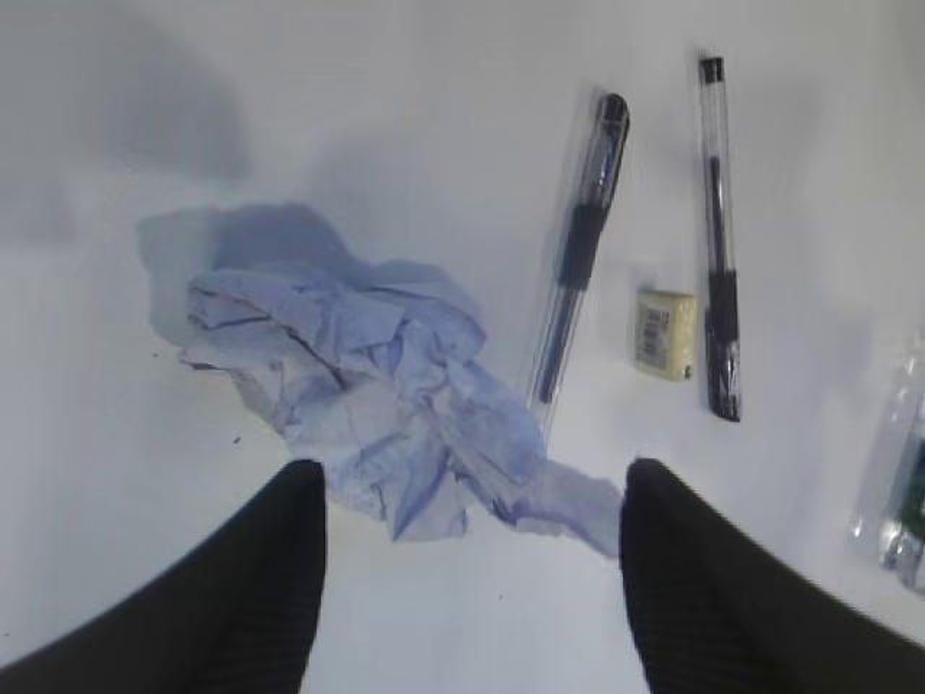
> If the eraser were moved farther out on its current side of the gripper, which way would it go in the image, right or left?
right
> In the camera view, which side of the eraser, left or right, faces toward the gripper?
left
